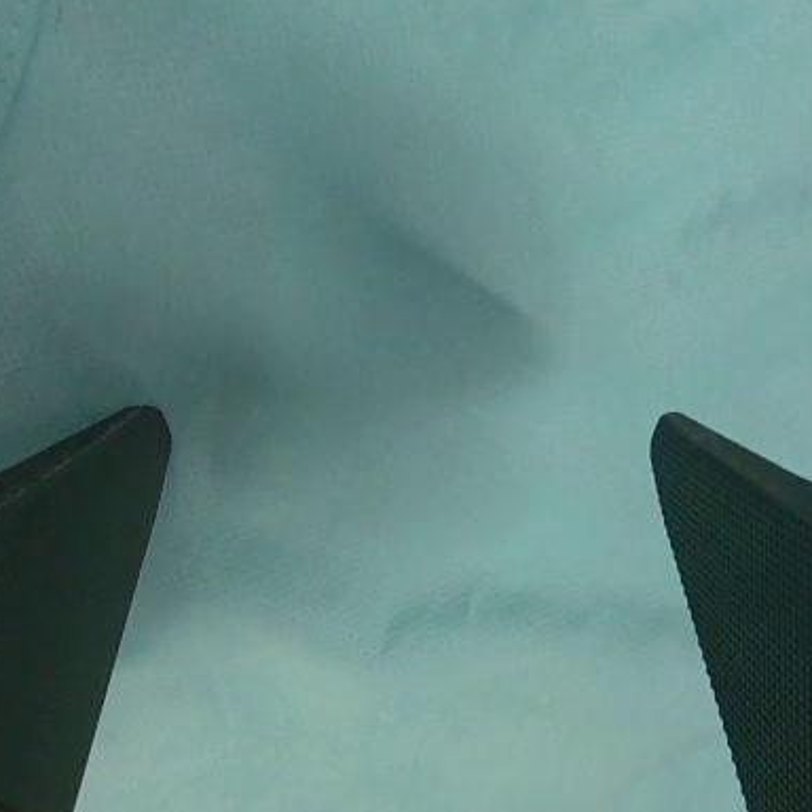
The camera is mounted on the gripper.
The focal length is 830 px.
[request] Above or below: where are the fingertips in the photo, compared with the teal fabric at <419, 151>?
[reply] below
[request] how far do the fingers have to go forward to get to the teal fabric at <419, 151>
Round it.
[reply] 0.04 m
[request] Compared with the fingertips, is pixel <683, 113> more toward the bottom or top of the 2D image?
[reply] top
